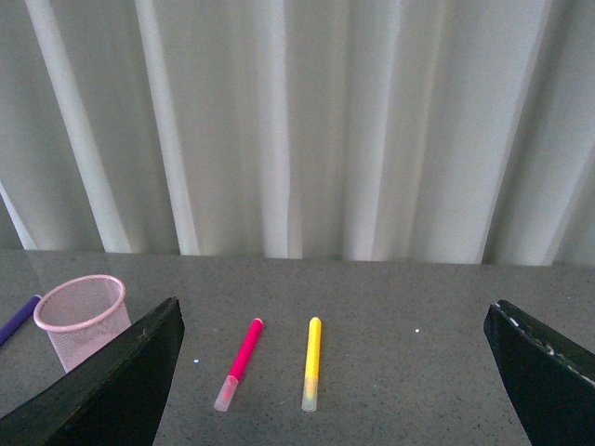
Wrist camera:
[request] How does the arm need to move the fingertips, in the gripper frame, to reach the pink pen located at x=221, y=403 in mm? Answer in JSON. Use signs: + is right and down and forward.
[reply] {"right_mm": -91, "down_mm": 293, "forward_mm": 172}
